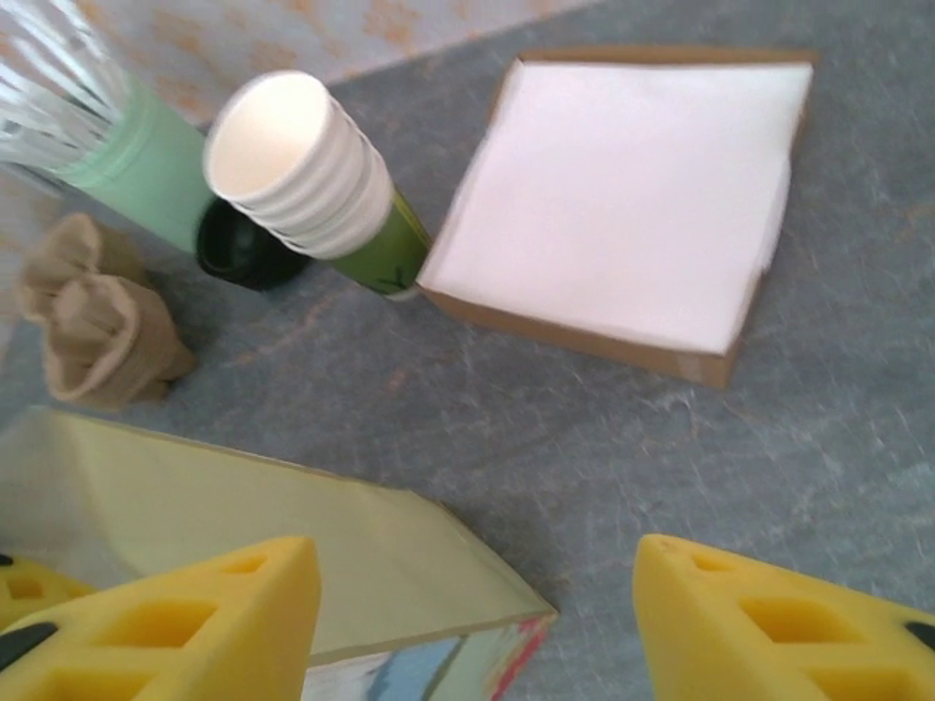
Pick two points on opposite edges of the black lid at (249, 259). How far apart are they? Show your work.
Physical span: about 9.0 cm
Opposite edges: (200, 226), (283, 283)
Span in pixels = sqrt((283 - 200)^2 + (283 - 226)^2) = 101 px
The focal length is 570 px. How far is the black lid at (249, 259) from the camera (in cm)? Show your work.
Depth = focal length * physical span / span in pixels = 570 * 9.0 / 101 = 50.8 cm
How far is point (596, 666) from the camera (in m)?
0.326
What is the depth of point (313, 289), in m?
0.513
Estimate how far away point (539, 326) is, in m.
0.373
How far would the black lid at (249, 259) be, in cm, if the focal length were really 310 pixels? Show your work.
Depth = focal length * physical span / span in pixels = 310 * 9.0 / 101 = 27.6 cm
